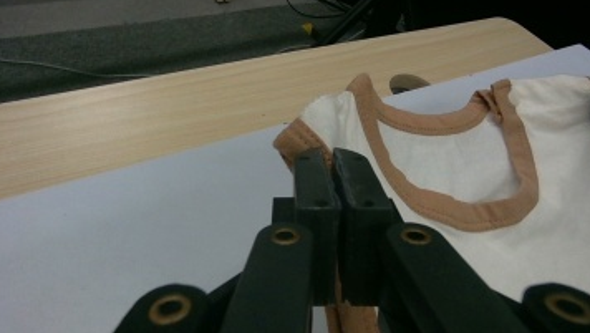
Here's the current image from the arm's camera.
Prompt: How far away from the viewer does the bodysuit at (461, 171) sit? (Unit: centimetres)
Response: 17.4 centimeters

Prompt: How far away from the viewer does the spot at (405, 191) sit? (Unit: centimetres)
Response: 15.2 centimeters

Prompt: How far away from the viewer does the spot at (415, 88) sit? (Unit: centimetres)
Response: 34.4 centimeters

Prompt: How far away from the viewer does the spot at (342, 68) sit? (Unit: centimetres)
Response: 34.2 centimeters

